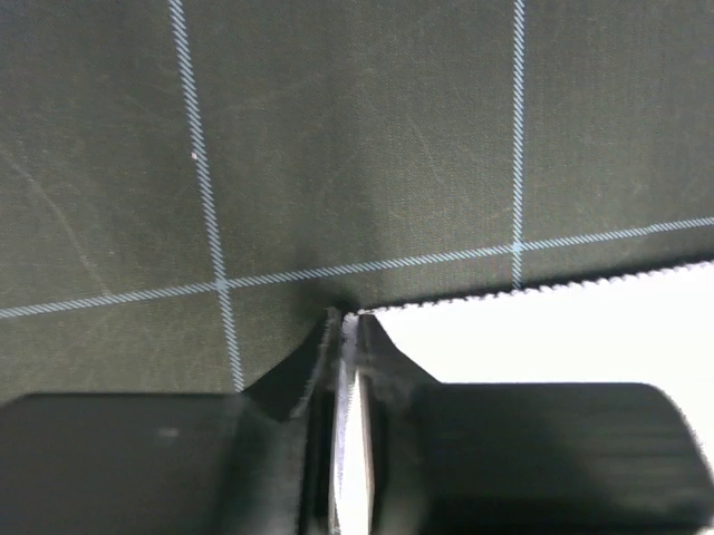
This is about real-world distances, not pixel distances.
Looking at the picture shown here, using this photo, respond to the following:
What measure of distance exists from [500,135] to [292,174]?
71mm

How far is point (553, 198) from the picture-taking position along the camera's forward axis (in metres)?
0.156

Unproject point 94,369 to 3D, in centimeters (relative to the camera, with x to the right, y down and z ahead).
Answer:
(-8.7, 3.3, 14.3)

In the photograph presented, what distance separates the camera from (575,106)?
0.149 m

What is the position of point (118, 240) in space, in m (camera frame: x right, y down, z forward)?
(-0.074, -0.009, 0.135)

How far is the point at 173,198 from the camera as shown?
0.134 meters

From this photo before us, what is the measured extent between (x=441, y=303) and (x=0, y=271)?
141mm

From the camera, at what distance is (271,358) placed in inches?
6.02

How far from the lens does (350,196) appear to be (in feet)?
0.471

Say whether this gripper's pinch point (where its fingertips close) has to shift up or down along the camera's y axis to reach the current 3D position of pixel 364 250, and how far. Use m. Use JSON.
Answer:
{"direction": "up", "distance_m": 0.025}

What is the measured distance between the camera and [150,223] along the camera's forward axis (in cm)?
13.5

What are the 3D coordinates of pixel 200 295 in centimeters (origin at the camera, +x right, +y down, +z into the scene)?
(-5.2, 0.9, 14.3)

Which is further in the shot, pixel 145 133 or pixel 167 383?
pixel 167 383

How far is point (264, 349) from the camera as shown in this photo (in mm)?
151

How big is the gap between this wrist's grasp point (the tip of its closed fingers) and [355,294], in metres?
0.010

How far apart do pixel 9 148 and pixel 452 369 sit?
15.8 cm

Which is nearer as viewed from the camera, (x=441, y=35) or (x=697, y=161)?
(x=441, y=35)

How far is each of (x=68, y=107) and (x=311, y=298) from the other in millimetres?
91

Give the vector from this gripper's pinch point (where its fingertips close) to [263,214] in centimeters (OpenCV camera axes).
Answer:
(-2.7, -3.6, -0.9)

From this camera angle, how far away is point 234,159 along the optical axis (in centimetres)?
13.5

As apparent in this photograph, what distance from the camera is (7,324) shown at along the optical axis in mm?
135

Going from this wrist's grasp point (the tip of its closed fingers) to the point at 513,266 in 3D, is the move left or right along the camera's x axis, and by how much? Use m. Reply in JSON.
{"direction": "right", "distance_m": 0.060}

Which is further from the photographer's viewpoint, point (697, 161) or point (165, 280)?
point (697, 161)

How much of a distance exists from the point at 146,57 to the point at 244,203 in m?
0.049

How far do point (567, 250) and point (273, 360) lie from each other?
0.375 feet
